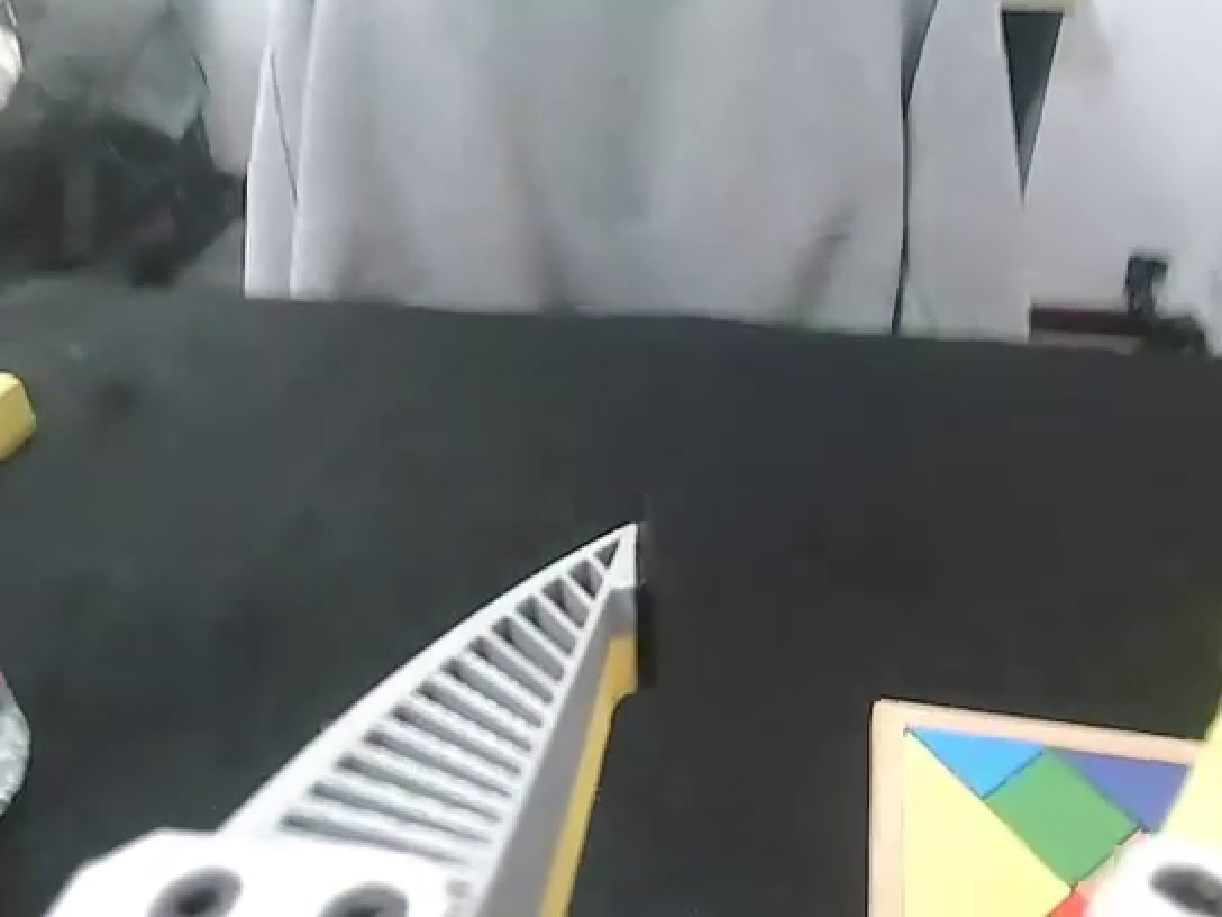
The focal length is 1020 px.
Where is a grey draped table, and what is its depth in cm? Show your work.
Location: (605, 84)
Edges: (265, 52), (1010, 96)
Apparent span = √((1010 - 265)² + (96 - 52)²) = 746 px
True span ≈ 49.7 cm
Depth = focal length · true span / apparent span = 1020 · 49.7 / 746 = 68.0 cm
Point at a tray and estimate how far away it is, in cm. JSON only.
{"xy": [886, 801], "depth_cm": 34.6}
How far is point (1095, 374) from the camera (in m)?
0.57
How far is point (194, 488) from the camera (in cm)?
48.4
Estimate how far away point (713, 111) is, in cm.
66.1
